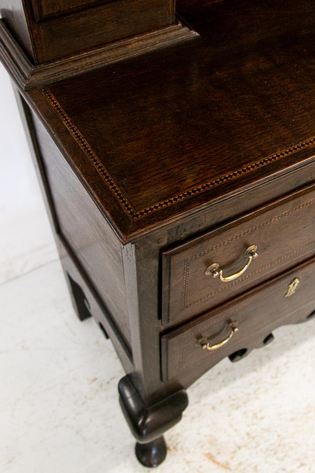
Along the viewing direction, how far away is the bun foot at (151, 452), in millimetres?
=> 1474 mm
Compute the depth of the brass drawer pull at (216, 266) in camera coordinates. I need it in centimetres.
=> 115.6 cm
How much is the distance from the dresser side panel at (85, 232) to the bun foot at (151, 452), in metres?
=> 0.504 m
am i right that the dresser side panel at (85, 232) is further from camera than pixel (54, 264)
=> No
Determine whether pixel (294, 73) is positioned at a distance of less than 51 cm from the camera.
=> No
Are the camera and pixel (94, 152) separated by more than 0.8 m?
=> Yes
